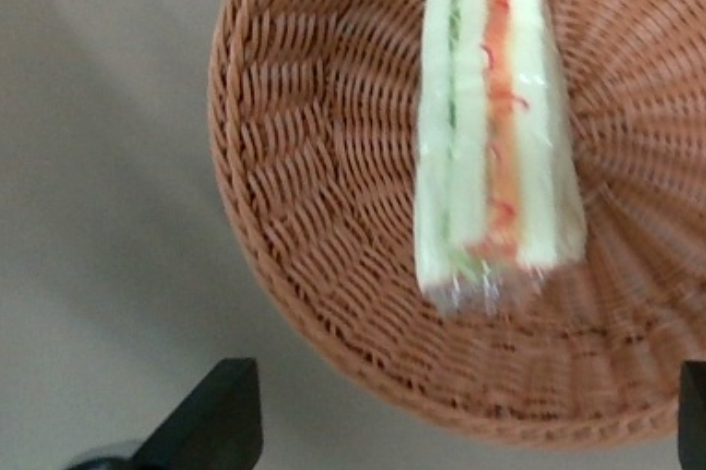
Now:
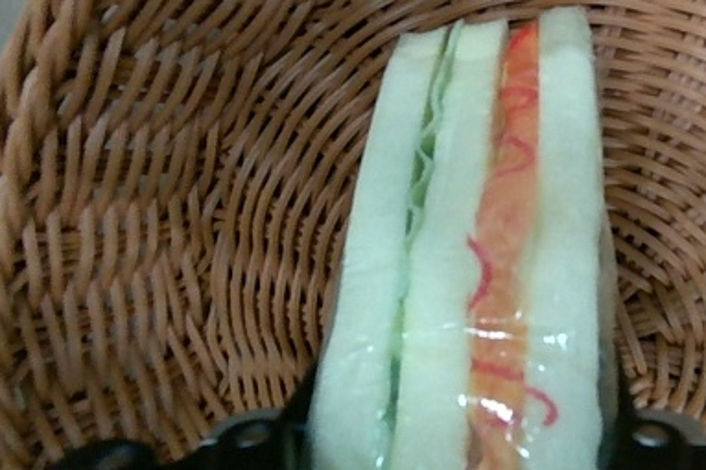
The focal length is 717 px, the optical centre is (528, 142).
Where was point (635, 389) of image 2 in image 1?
[582, 147]
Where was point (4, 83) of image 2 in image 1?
[218, 50]
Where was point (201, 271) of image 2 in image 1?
[329, 146]
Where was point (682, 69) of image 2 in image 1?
out of view
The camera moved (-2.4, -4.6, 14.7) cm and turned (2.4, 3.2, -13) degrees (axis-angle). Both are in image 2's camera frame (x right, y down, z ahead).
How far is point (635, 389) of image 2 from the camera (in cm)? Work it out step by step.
Match in image 1: (582, 147)
Lens distortion: small
With the camera's turn undone = (582, 147) rotated by (-2.4, -3.2, 13) degrees = (536, 184)
Disparity in y = 184 - 389 = -205 px
Pixels from centre = 184 - 142 = 42 px
Depth = (focal length * move down - pixels from centre * move ahead) / disparity = (717 * (-4.6) - 42 * 14.7) / (-205) = (-3298.2 - 617.4) / (-205) = -3915.6 / (-205) = 19.1 cm
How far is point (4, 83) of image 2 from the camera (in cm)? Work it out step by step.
Match in image 1: (218, 50)
Lens distortion: small
With the camera's turn undone = (218, 50) rotated by (-2.4, -3.2, 13) degrees = (198, 5)
Disparity in x = 198 - 4 = 194 px
Pixels from centre = 198 - 528 = -330 px
Depth = (focal length * move right - pixels from centre * move ahead) / disparity = (717 * (-2.4) - (-330) * 14.7) / 194 = (-1720.8 - (-4851)) / 194 = 3130.2 / 194 = 16.1 cm
